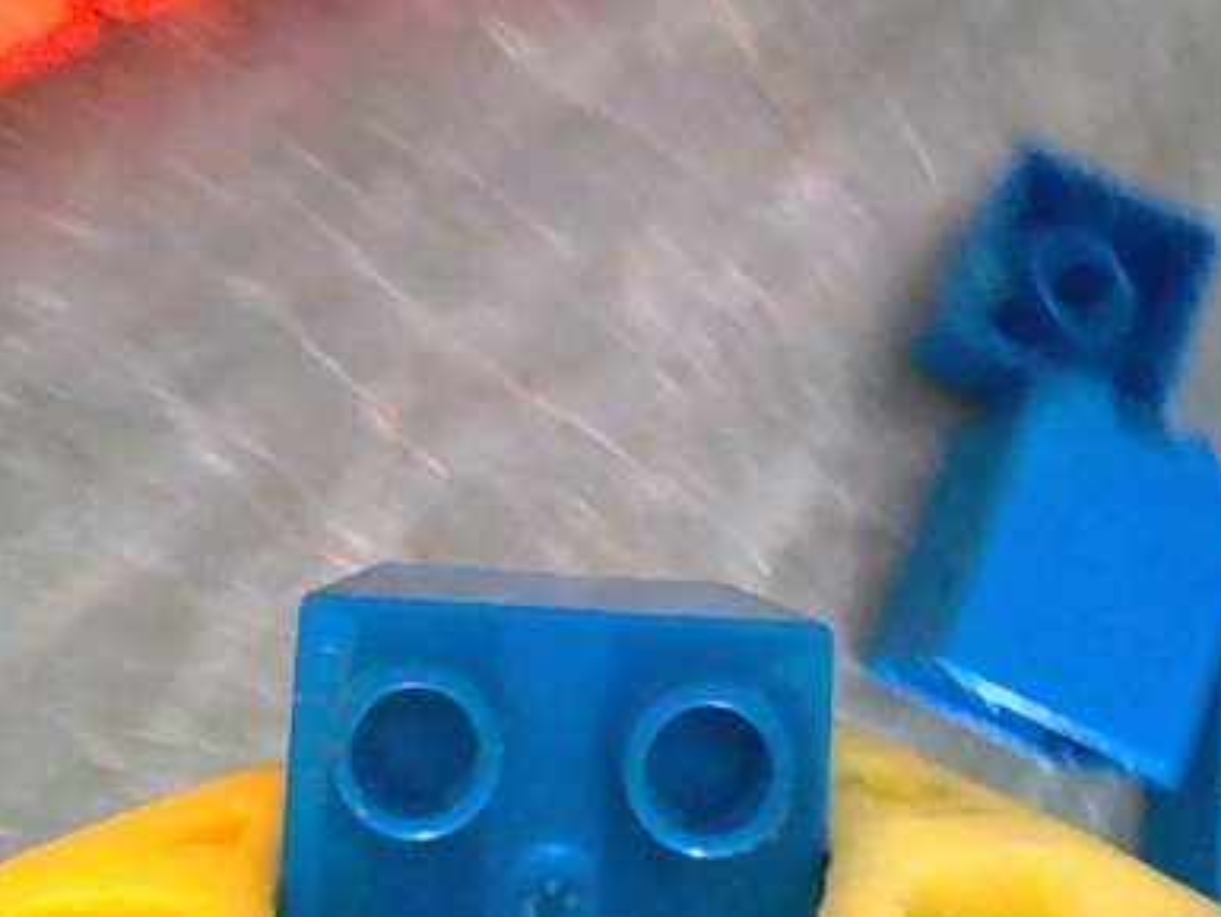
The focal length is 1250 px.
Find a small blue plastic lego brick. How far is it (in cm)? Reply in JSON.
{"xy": [559, 842], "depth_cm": 6.9}
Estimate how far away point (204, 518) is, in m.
0.18
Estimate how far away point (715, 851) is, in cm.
6.7
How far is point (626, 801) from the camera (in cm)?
6.9
